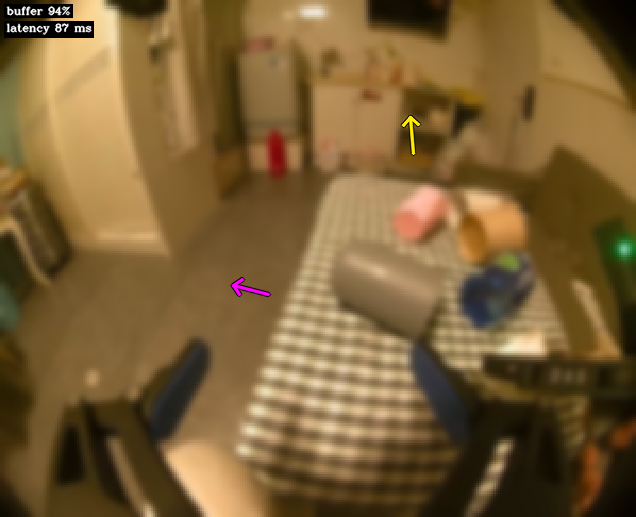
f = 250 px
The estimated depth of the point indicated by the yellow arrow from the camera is 166.2 centimeters.
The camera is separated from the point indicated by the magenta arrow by 99.1 centimeters.
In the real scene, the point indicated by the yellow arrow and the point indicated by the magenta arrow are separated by 193.6 centimeters, point to point.
